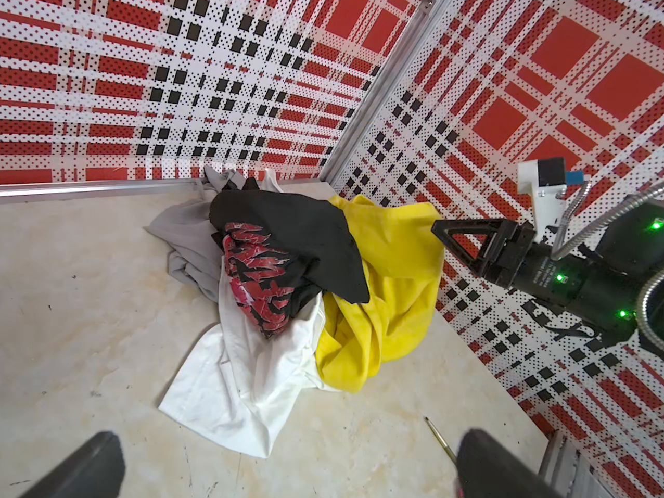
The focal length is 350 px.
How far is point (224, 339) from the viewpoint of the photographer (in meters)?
0.448

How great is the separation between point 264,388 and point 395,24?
70.7 cm

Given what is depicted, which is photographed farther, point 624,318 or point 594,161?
point 594,161

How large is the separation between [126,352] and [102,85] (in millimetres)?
346

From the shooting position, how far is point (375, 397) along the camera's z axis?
54.9cm

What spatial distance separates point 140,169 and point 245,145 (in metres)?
0.219

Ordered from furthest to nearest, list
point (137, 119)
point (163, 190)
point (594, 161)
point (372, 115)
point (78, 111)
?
point (372, 115), point (594, 161), point (163, 190), point (137, 119), point (78, 111)

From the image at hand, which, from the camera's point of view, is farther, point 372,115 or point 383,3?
point 372,115

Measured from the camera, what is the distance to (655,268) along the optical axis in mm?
359

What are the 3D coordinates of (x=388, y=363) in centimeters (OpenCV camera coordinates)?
(9.2, 18.3, 61.4)

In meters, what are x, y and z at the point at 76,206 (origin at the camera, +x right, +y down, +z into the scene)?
(-0.373, -0.058, 0.467)

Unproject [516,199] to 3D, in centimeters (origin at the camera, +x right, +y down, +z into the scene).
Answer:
(35.8, -9.1, 74.4)

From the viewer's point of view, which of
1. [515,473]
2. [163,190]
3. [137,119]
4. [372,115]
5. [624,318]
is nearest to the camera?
[515,473]

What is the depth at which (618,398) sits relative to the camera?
2.305ft

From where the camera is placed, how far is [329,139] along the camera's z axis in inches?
35.07

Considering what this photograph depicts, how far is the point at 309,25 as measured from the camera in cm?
61.3

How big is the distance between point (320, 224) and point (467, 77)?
0.512 meters

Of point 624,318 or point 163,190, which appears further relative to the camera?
point 163,190

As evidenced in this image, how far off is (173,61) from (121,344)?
0.386m

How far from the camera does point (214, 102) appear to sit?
604 millimetres

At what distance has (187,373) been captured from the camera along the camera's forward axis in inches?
15.82

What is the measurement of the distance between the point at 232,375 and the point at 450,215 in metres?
0.590

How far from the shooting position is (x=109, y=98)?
474mm
